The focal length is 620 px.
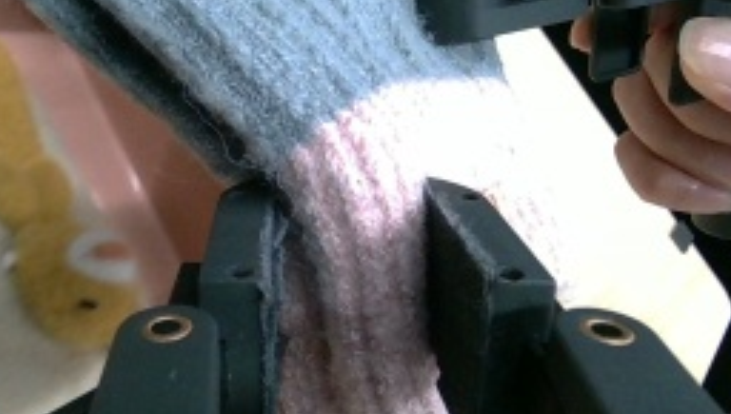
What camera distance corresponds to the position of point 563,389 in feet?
0.222

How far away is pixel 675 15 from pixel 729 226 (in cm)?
7.7

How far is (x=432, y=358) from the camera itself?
0.097 m

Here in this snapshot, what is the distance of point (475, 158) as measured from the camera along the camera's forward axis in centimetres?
11.7

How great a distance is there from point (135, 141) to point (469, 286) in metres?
0.211

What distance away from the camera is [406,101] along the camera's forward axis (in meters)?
0.107

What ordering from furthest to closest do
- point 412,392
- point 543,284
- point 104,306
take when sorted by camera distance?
point 104,306 > point 412,392 > point 543,284

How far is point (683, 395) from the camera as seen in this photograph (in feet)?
0.205

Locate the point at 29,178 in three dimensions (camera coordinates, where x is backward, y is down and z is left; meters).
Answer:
(-0.191, -0.009, 0.110)

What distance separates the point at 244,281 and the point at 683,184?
17.7 cm

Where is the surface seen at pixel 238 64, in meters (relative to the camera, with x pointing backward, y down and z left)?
(-0.088, -0.021, 0.018)

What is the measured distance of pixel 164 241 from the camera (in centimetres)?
25.3

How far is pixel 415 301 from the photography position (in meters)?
0.096

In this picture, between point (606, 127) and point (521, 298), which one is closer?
point (521, 298)

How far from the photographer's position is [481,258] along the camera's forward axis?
0.078 metres

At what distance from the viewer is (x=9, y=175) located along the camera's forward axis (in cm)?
18.4

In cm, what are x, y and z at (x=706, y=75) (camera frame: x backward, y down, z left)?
(-15.5, -3.1, -8.0)

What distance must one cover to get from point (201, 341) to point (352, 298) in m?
0.030

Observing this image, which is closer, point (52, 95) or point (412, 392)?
point (412, 392)

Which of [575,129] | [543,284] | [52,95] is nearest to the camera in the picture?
[543,284]

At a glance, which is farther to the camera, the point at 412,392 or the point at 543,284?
the point at 412,392

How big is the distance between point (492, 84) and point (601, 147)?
0.524 m
